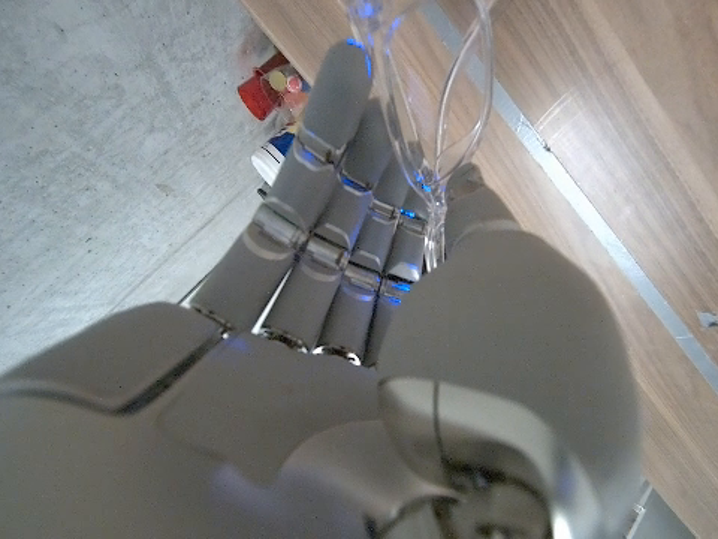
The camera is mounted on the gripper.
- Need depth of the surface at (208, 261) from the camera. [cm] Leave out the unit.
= 189.1
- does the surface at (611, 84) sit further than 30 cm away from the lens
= no
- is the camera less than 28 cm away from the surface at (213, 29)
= no
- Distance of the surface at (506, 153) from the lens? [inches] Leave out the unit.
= 11.4
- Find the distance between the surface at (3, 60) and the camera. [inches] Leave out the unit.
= 16.8
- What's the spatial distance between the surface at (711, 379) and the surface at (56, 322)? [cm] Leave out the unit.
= 142.1
